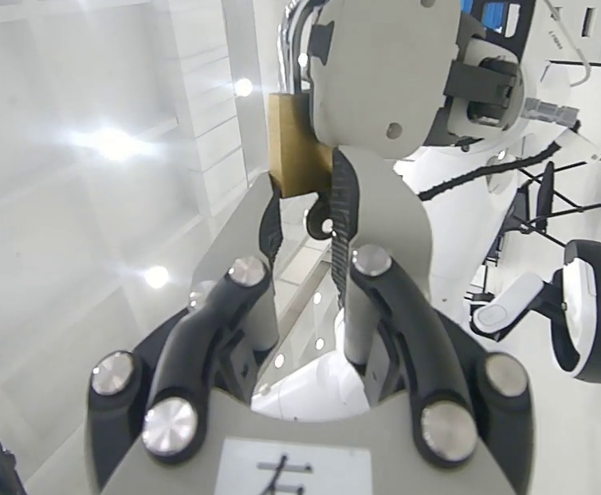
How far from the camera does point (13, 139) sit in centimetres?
254.6

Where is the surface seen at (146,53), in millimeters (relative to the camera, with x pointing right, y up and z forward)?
(-1380, 1735, 3137)

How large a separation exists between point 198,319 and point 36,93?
130.84 inches

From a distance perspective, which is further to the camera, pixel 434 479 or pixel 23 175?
pixel 23 175

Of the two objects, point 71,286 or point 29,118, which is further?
point 71,286

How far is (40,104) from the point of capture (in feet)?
8.564

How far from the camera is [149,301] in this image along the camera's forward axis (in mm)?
4012

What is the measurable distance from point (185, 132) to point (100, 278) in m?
1.596

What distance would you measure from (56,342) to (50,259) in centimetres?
71.2

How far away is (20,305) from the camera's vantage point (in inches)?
117.29

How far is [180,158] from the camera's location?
3.878 m

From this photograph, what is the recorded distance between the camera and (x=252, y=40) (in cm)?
401.9

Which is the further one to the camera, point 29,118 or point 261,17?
point 261,17

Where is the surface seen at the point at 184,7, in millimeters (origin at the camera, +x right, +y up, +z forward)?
(-1052, 2186, 3107)

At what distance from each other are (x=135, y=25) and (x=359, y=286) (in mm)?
3736

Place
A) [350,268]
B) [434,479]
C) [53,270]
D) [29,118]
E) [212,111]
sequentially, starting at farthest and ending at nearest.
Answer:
[212,111]
[53,270]
[29,118]
[350,268]
[434,479]

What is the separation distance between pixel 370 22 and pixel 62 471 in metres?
4.365

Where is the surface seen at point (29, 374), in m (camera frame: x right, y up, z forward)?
(-2.148, -1.019, 3.179)

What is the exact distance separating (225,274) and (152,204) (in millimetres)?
4007

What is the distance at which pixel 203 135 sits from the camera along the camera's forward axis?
12.415 feet

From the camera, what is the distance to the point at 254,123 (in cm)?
449.2

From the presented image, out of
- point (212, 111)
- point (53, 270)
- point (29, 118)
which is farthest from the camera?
point (212, 111)

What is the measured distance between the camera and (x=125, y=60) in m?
3.020
